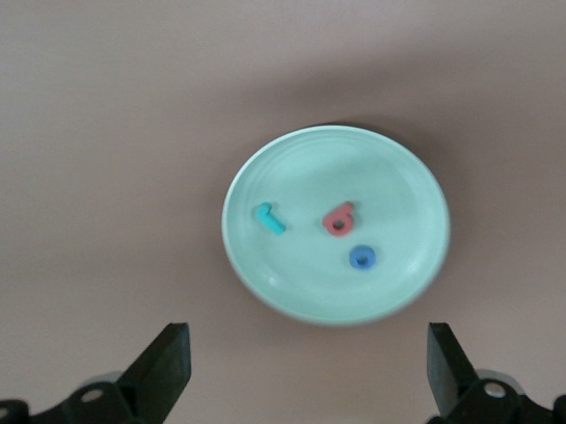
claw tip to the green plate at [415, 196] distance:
21 cm
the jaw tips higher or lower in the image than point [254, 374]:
higher
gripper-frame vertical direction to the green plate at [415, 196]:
up
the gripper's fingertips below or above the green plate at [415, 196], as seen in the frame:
below
